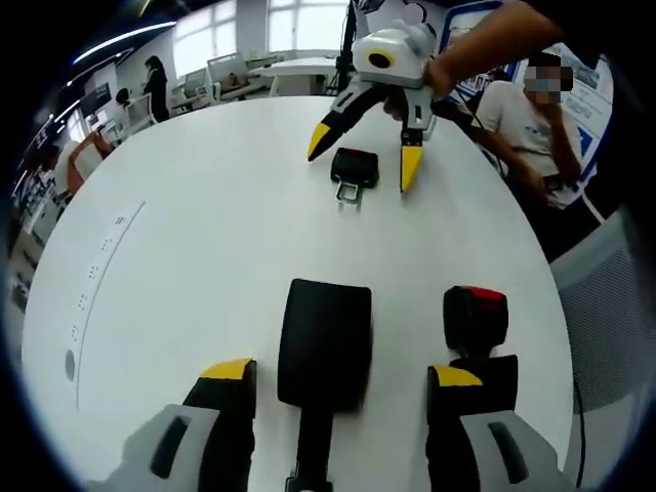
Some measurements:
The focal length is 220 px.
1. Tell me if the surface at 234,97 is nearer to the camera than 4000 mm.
yep
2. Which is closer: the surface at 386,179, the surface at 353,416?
the surface at 353,416
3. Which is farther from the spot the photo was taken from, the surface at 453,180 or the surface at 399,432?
the surface at 453,180
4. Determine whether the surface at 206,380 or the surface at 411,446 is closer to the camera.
the surface at 206,380
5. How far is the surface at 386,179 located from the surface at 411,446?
264 mm
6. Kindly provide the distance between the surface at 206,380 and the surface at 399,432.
118 mm
